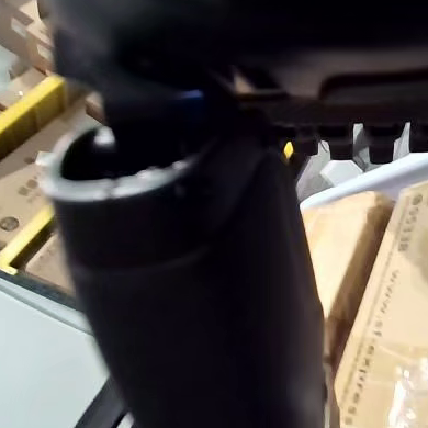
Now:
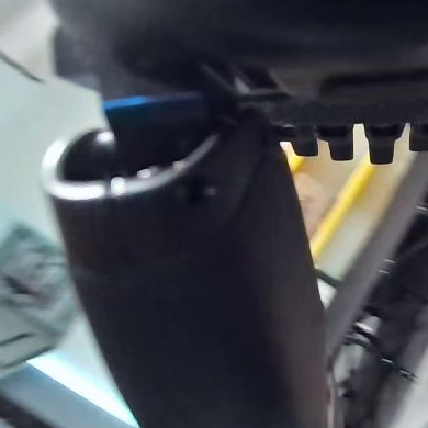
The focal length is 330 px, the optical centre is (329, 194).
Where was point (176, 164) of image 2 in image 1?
on the gripper
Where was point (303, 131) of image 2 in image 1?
on the gripper
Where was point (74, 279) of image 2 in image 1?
on the gripper
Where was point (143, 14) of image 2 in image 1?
on the gripper
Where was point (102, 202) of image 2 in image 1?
on the gripper
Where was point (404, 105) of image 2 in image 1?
on the gripper
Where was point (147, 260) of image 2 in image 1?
on the gripper
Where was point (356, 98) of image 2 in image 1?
on the gripper
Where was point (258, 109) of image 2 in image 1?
on the gripper
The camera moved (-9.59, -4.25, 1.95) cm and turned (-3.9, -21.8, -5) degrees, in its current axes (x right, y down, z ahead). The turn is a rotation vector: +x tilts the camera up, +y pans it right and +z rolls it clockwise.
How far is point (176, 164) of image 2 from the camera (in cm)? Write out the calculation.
In image 1: it moves with the camera, so can't triangulate
Depth by eye ≈ 5.2 cm
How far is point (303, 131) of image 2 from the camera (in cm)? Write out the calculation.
In image 1: it moves with the camera, so can't triangulate
Depth by eye ≈ 9.7 cm
